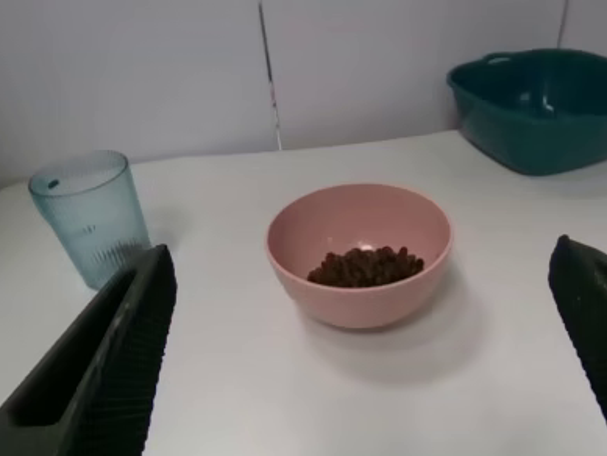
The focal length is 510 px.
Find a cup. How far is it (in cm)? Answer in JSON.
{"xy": [85, 195], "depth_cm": 40.9}
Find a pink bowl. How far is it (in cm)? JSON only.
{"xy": [358, 216], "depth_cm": 46.0}
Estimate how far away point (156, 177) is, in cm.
64.9
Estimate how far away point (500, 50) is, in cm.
65.7
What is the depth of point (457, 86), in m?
0.574
